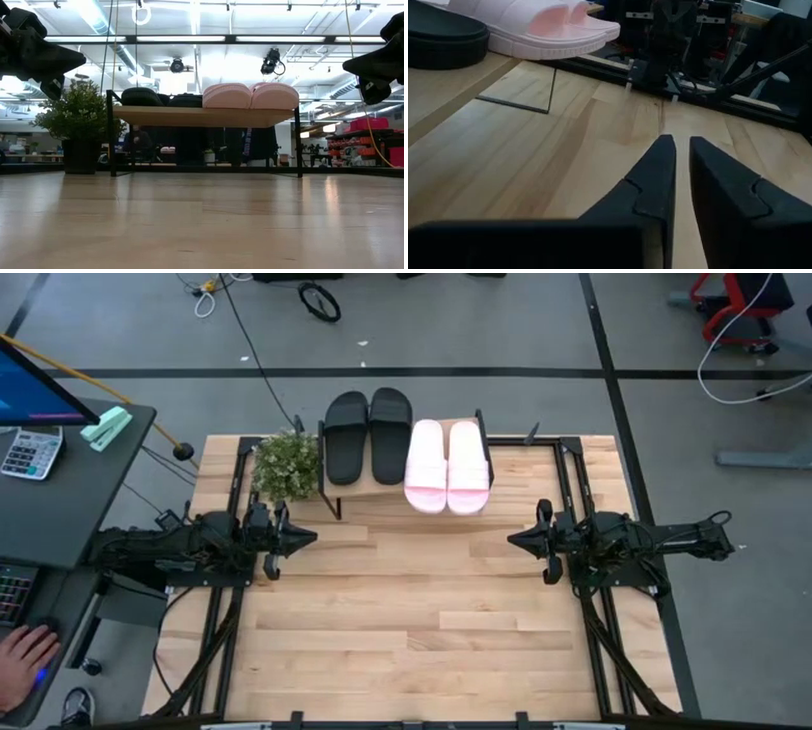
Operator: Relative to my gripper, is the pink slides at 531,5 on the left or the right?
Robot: left
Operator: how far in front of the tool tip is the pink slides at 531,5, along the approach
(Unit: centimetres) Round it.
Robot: 23
